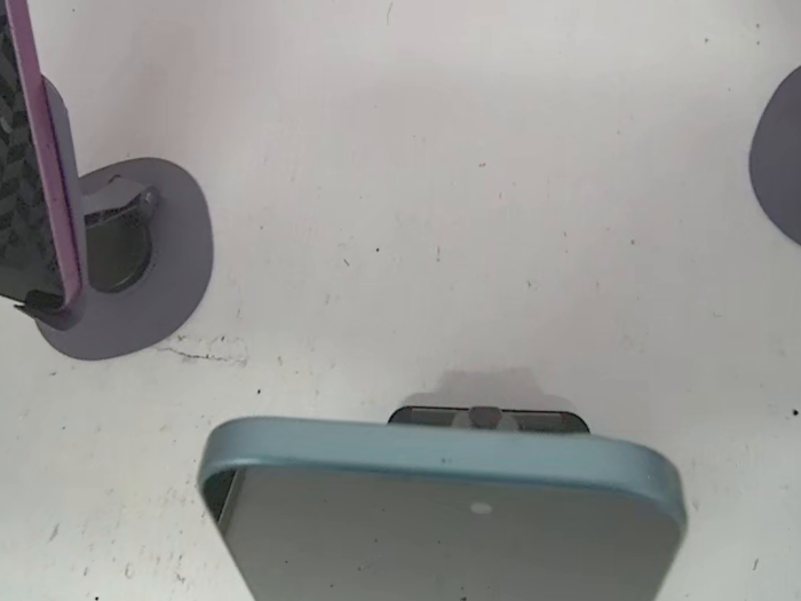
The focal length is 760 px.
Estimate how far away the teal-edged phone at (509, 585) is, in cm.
12.8
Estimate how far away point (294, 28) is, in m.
0.344
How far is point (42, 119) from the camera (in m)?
0.222
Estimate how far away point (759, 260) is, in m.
0.273
